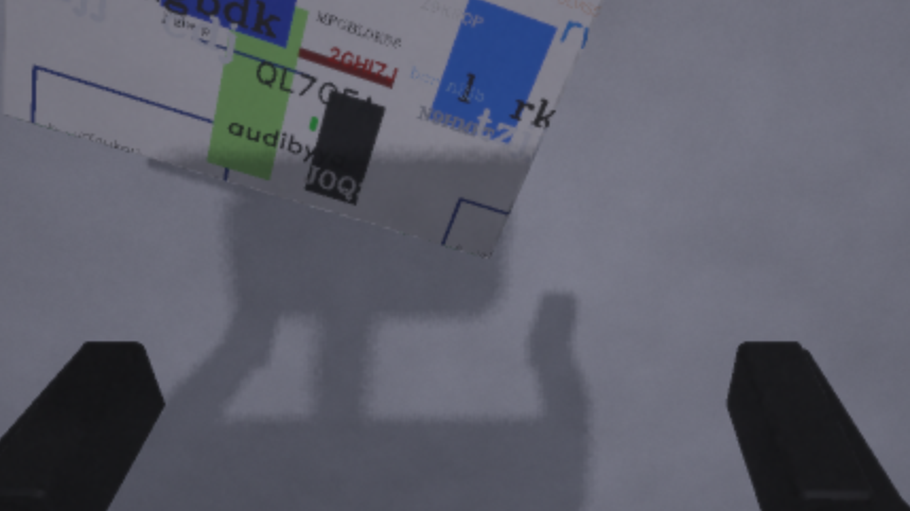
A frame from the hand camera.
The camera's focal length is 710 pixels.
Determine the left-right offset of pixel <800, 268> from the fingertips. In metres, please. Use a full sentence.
Lining my fingers up with pixel <800, 268> takes a sideways move of 0.099 m to the right.
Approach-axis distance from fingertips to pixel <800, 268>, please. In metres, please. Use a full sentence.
Depth-wise, along the approach, pixel <800, 268> lies in front of the fingers by 0.112 m.
